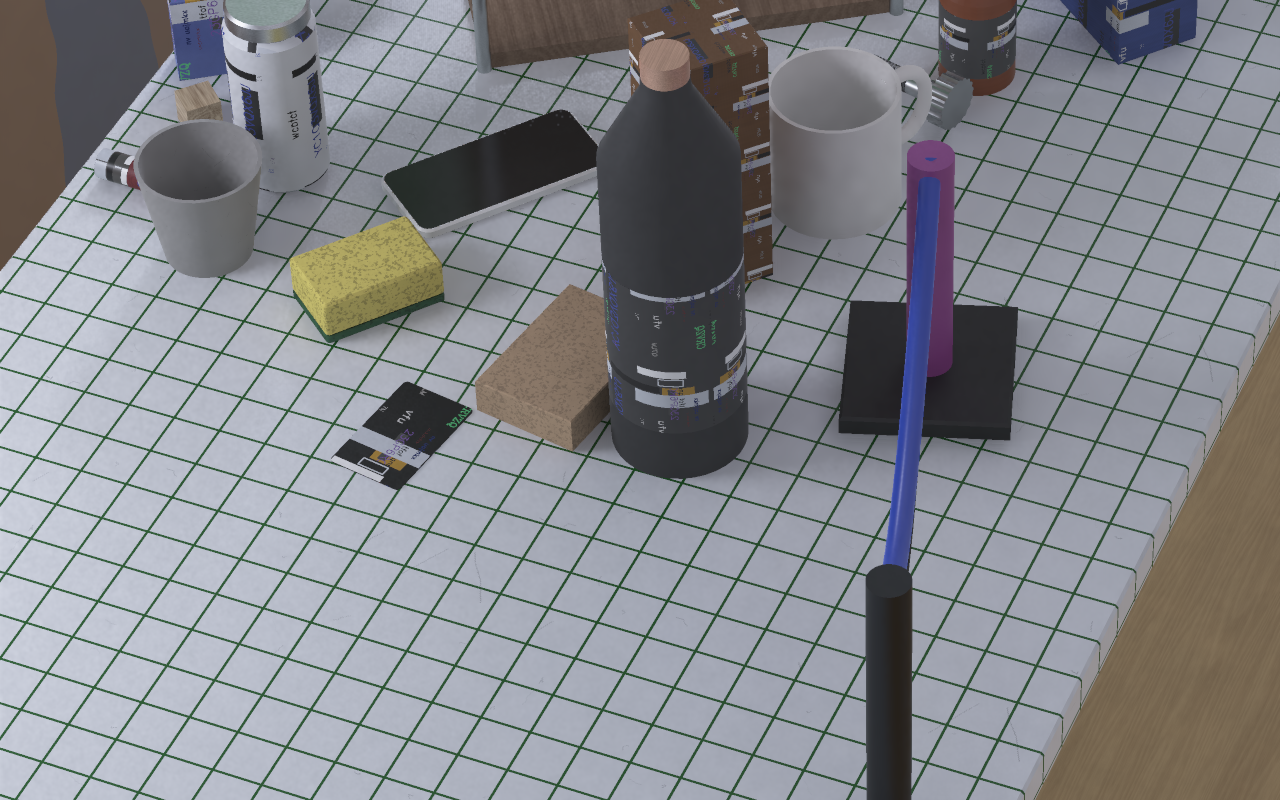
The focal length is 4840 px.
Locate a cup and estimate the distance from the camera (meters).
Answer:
[202, 194], 3.251 meters

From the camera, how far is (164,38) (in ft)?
13.32

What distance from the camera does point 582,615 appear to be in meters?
2.98

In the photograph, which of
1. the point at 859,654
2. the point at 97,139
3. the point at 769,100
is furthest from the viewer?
the point at 97,139

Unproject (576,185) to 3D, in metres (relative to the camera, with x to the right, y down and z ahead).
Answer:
(-0.043, -0.145, 3.278)

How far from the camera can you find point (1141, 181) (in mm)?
3260

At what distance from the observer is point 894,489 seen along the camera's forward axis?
2.81 meters

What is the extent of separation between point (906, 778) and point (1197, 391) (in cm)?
46.6

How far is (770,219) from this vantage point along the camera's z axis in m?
3.17

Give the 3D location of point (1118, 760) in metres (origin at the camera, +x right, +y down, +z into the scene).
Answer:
(0.394, 0.296, 3.983)

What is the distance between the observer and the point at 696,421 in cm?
303.6

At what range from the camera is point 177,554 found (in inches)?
119.51

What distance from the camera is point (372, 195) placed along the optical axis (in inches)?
129.04

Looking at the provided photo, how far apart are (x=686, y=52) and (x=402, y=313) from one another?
38.2 centimetres

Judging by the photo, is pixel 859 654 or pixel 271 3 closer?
pixel 859 654

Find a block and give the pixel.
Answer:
[198,103]

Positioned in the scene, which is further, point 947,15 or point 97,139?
point 97,139

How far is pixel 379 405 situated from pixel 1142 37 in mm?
613

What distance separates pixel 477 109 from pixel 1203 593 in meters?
1.04
